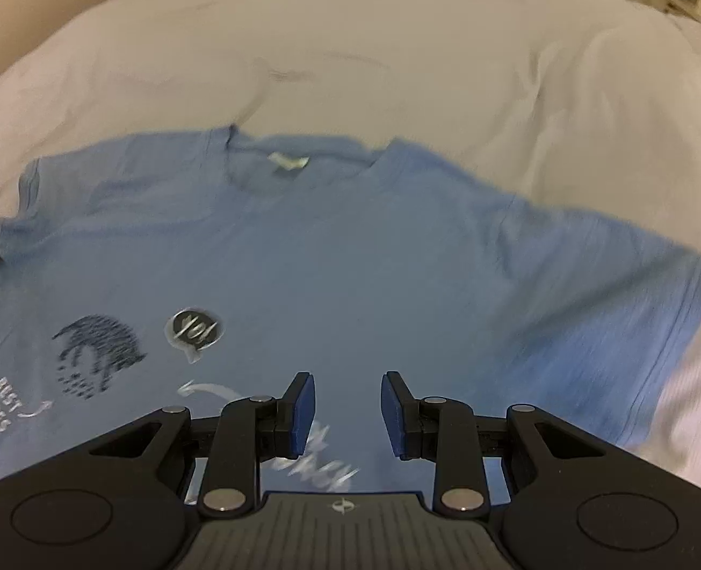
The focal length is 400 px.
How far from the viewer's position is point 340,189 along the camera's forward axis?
0.952 feet

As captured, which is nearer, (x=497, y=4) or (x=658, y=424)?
(x=658, y=424)

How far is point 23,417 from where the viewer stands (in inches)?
7.18

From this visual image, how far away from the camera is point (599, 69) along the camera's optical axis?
1.113ft

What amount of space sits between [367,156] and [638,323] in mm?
228

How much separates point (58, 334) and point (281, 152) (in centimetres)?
22.5

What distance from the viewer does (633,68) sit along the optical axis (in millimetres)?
317

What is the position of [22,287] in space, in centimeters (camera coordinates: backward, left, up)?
(-24.5, 26.3, -0.1)

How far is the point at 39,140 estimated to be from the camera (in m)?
0.377

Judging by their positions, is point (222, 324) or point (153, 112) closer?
point (222, 324)

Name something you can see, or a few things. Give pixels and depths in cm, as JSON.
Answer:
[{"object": "white bed sheet", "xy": [402, 51], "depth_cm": 42.1}, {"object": "light blue T-shirt", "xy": [348, 271], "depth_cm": 25.3}]

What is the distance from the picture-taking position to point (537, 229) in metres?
0.252

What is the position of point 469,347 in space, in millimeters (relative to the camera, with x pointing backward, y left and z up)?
(-220, -68, -35)

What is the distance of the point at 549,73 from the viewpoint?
37.0 cm

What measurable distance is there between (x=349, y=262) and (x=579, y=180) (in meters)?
0.191

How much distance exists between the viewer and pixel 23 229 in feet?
0.915

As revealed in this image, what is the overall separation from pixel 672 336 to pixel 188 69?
0.561 meters

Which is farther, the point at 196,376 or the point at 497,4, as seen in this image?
the point at 497,4
